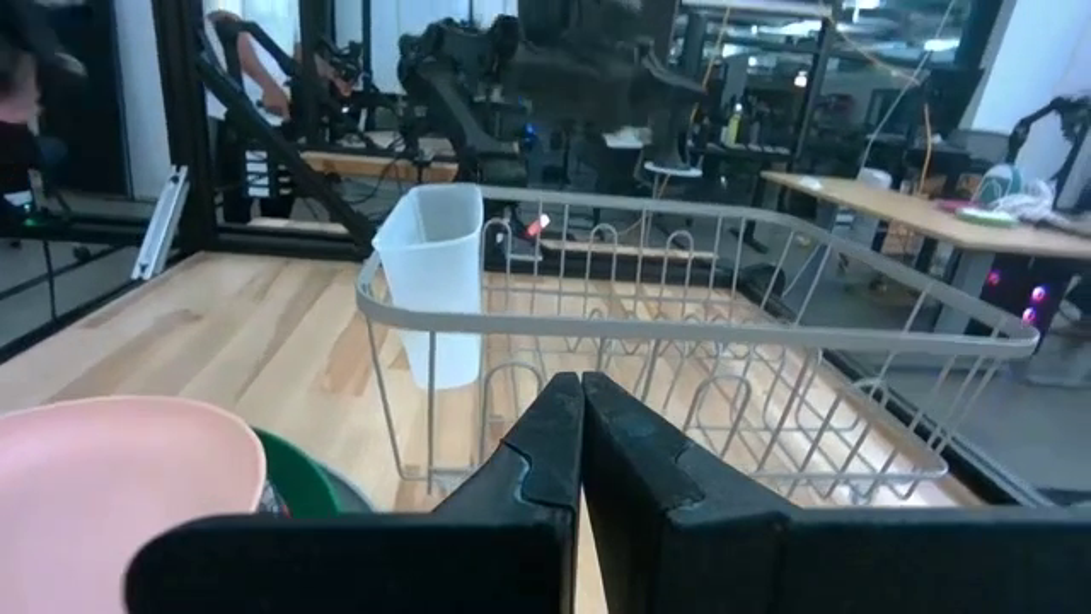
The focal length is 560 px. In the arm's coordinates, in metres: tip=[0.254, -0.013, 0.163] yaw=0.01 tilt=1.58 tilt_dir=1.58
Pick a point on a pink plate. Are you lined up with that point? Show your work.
Pink plate: at (123, 466)
Where the gripper would land if it went straight down: below the picture
Error right in the picture ≈ -0.211 m
Error up in the picture ≈ 0.137 m
Picture right, in the arm's axes = (cos(yaw), sin(yaw)) = (cos(0.01), sin(0.01)) = (1.000, 0.010)
Picture up, in the arm's axes = (-sin(yaw), cos(yaw)) = (-0.010, 1.000)
Move = error right × picture right + error up × picture up = -0.211 × (1.000, 0.010) + 0.137 × (-0.010, 1.000) = (-0.212, 0.135) m
New position = tip + move = (0.254, -0.013) + (-0.212, 0.135) = (0.042, 0.122) m
Length of the move = √((-0.212)² + 0.135²) = 0.251 m
Lined up (within 0.02 m)? 0.251 ≥ 0.02, so no
